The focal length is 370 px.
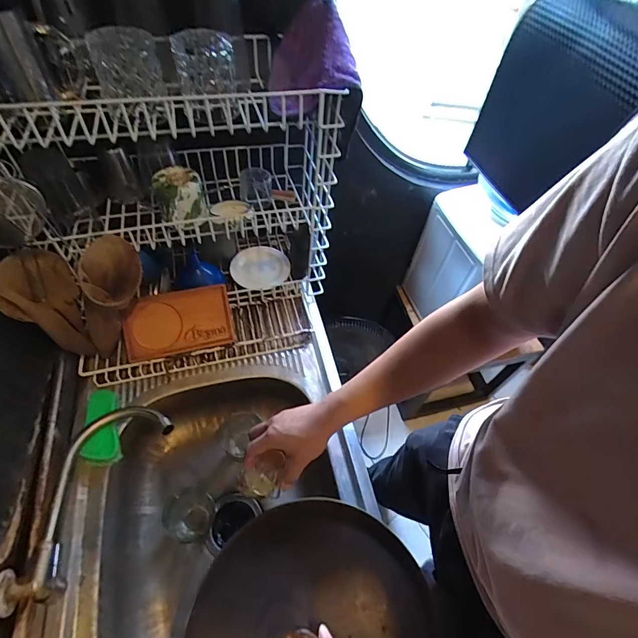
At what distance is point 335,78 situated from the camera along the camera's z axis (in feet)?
1.669

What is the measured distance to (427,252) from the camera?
1.093 meters

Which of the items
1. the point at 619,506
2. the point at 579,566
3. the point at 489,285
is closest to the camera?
the point at 619,506

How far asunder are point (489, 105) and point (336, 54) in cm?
43.4

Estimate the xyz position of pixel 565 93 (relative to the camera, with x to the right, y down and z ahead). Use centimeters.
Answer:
(54.6, -50.1, 79.2)

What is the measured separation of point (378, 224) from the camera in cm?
104.3

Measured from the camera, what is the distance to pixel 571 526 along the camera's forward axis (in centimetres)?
27.0

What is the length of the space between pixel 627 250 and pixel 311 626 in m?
0.593

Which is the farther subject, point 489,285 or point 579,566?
point 489,285

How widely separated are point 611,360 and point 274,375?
0.594m

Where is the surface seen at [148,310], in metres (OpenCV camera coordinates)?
(-0.324, -0.017, 0.710)

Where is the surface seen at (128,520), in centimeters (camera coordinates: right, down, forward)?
(-34.2, 36.1, 68.8)

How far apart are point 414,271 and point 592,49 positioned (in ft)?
2.140

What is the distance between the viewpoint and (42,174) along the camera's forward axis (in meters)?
0.541

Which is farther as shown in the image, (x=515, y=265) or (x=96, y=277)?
(x=96, y=277)

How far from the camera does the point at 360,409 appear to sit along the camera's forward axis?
1.721 ft

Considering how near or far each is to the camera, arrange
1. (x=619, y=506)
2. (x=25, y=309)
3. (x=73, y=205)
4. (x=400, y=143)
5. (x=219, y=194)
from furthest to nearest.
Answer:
(x=400, y=143)
(x=219, y=194)
(x=73, y=205)
(x=25, y=309)
(x=619, y=506)

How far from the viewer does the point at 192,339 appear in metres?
0.729

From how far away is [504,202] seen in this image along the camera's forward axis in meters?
0.835

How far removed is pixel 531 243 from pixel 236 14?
0.533 meters

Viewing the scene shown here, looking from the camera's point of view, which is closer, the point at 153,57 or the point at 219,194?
the point at 153,57

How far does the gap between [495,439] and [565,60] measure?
0.821m

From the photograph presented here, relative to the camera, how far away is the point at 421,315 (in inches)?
46.73
